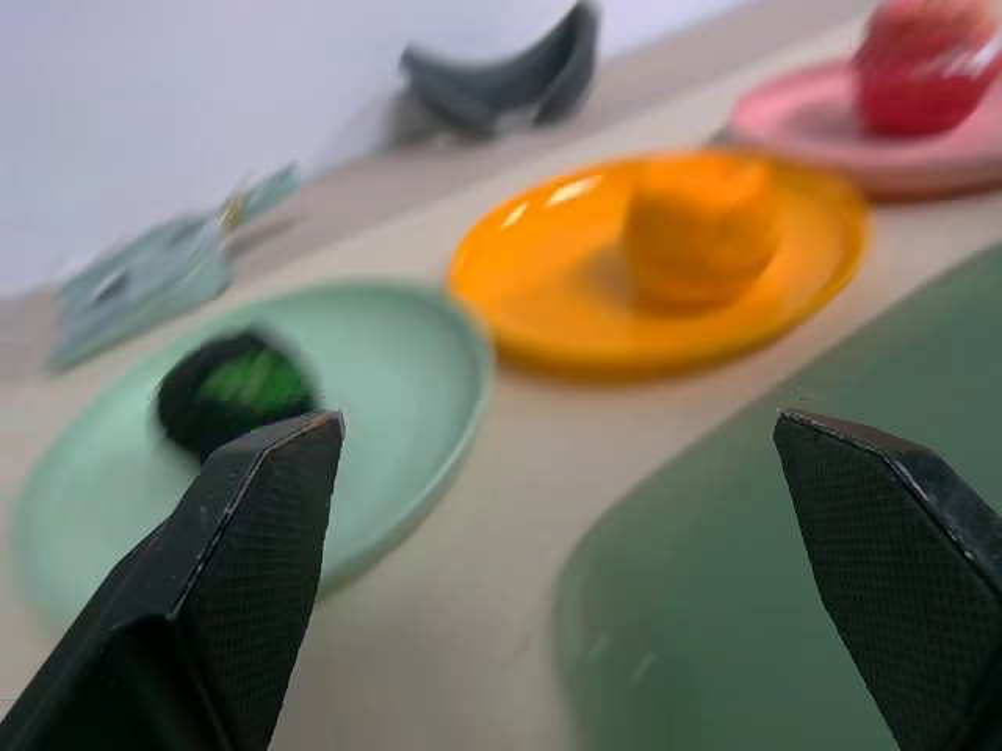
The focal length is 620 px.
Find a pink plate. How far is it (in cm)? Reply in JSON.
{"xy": [799, 118], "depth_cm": 39.3}
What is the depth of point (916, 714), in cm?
6.8
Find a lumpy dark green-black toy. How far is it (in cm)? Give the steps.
Pixel: (235, 387)
Endpoints: (160, 423), (292, 360)
Size in pixels = sqrt((292 - 160)^2 + (423 - 360)^2) = 146 px
Real size: about 5.1 cm
Distance from the camera = focal length * real size / size in pixels = 620 * 5.1 / 146 = 21.7 cm
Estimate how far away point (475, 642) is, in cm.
17.1
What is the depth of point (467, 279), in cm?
31.6
